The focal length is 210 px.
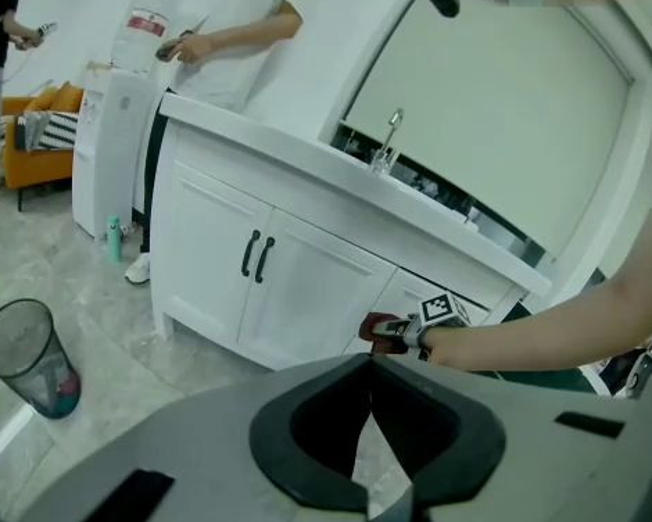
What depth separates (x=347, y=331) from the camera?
20.86 inches

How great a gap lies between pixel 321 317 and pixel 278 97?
0.859 m

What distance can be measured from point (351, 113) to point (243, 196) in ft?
2.526

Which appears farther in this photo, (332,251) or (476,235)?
(332,251)

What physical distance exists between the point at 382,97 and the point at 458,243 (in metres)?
0.871

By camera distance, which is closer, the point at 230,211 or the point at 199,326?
the point at 230,211

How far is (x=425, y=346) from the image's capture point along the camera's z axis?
32.3cm

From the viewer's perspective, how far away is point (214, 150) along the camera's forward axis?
0.404 m

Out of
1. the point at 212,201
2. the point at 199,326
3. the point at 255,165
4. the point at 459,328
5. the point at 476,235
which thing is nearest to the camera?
the point at 459,328

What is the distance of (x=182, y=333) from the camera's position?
759mm

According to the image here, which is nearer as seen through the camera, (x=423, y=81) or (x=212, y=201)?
(x=212, y=201)

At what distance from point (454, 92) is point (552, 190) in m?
0.792

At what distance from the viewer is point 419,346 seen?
32.9cm

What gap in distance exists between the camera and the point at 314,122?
0.757 m

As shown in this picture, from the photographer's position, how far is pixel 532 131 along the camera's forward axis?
2.134ft

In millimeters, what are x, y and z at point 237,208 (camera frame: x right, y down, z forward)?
(-195, -112, 450)

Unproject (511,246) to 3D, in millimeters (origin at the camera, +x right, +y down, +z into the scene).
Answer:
(1470, -110, 1282)

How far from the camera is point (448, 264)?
1.313 feet

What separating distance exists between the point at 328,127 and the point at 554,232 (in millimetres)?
1414

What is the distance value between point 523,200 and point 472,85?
67.1 centimetres

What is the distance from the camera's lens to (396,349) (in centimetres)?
38.9

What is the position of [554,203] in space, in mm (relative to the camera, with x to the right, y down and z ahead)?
(1281, -330, 745)

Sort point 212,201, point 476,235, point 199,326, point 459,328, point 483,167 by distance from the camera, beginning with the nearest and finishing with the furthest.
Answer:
1. point 459,328
2. point 476,235
3. point 212,201
4. point 199,326
5. point 483,167
